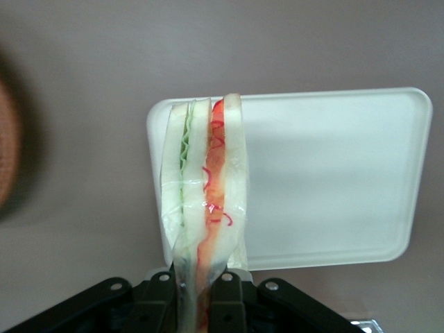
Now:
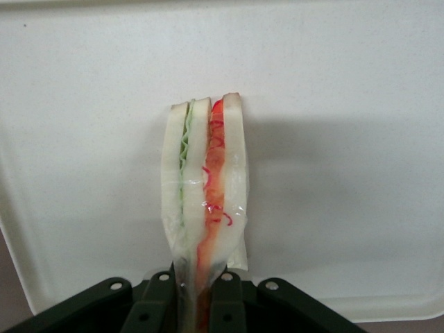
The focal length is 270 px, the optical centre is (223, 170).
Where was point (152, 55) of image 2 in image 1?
[251, 122]
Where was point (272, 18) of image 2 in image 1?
[311, 106]
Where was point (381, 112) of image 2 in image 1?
[362, 149]
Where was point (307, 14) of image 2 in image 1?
[327, 105]
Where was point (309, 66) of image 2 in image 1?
[327, 128]
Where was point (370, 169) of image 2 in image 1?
[357, 178]
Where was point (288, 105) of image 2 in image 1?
[316, 146]
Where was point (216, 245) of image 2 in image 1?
moved
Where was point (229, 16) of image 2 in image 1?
[290, 105]
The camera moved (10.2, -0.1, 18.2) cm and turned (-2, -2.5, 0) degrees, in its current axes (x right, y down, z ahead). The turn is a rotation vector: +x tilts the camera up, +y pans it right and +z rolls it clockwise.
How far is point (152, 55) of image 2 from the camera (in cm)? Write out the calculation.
Same point in image 1: (251, 122)
Lens distortion: small
Without the rotation = (251, 122) rotated by (2, 2.5, 0) degrees = (263, 112)
Shift in x = 263 - 152 = 111 px
Pixels from centre = 263 - 223 = 40 px
Depth = (focal length × move right - pixels from centre × move ahead) / shift = (270 × 10.2 - 40 × 18.2) / 111 = (2754 - 728) / 111 = 2026 / 111 = 18.3 cm
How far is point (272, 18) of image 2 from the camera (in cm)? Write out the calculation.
Same point in image 1: (311, 106)
Lens distortion: small
Without the rotation = (311, 106) rotated by (2, 2.5, 0) degrees = (325, 95)
Shift in y = 95 - 18 = 77 px
Pixels from centre = 95 - 170 = -75 px
Depth = (focal length × move down - pixels from centre × move ahead) / shift = (270 × (-0.1) - (-75) × 18.2) / 77 = (-27 - (-1365)) / 77 = 1338 / 77 = 17.4 cm
